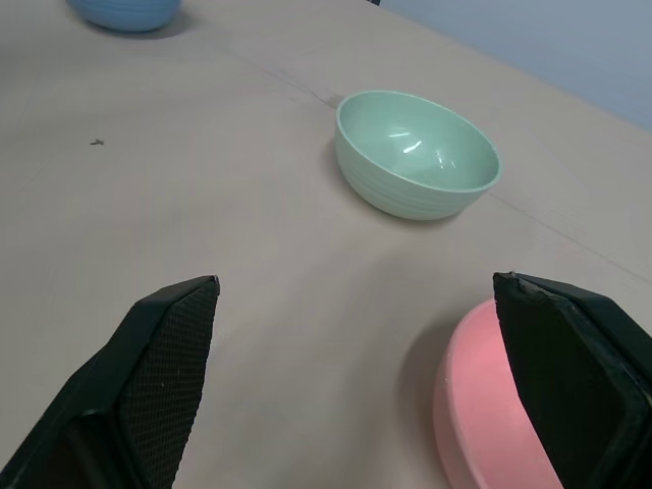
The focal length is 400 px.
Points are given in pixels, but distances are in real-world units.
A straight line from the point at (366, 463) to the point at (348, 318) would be 79 mm long.
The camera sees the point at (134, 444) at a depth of 60 mm.
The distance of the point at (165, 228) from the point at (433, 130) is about 236 mm.
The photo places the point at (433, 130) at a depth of 350 mm.
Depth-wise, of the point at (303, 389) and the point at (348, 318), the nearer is the point at (303, 389).
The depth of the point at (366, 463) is 186 mm.
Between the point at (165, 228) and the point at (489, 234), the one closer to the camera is the point at (165, 228).
